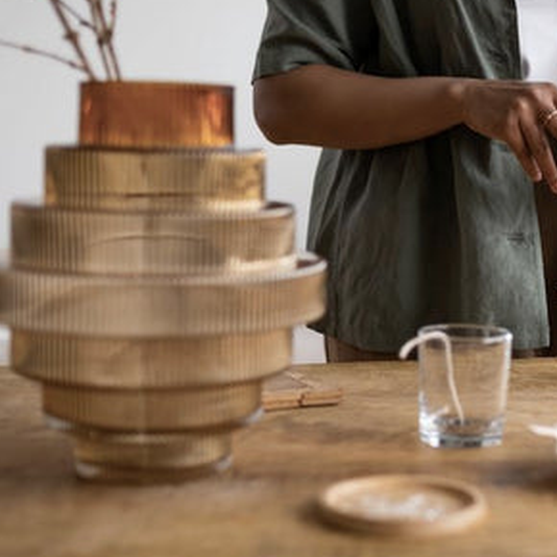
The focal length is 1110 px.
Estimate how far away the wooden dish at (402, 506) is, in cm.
72.8
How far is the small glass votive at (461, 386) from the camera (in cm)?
90.5
